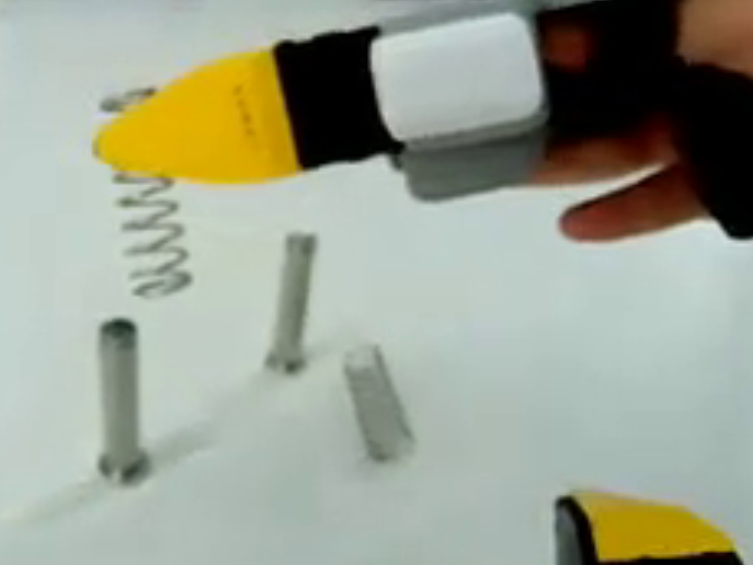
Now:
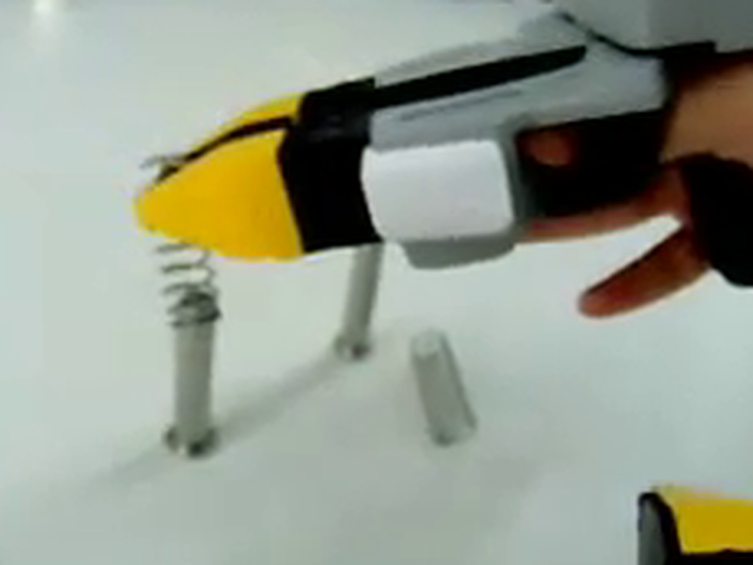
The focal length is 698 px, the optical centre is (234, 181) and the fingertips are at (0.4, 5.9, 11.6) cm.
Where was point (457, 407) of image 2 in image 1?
[394, 422]
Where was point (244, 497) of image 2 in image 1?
[179, 523]
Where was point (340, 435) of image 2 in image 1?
[274, 455]
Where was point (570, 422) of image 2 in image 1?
[509, 430]
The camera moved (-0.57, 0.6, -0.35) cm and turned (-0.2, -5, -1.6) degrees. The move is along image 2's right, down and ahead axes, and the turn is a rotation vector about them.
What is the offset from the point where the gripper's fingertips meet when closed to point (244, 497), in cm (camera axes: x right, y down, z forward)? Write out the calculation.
In image 1: (179, 523)
Lens distortion: too large to triangulate
Depth ≈ 20.2 cm
Right of the camera ≈ 0.3 cm
Down from the camera ≈ 9.9 cm
Offset = (right, down, depth) − fingertips = (0.3, 9.9, 20.2) − (0.4, 5.9, 11.6) = (-0.1, 4.0, 8.6) cm
Would the fingertips close on that exact spot? no
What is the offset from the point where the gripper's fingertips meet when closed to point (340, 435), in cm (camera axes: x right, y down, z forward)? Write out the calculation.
In image 1: (274, 455)
Lens distortion: too large to triangulate
Depth ≈ 23.0 cm
Right of the camera ≈ 3.7 cm
Down from the camera ≈ 8.9 cm
Offset = (right, down, depth) − fingertips = (3.7, 8.9, 23.0) − (0.4, 5.9, 11.6) = (3.3, 3.0, 11.4) cm
Would the fingertips close on that exact spot? no
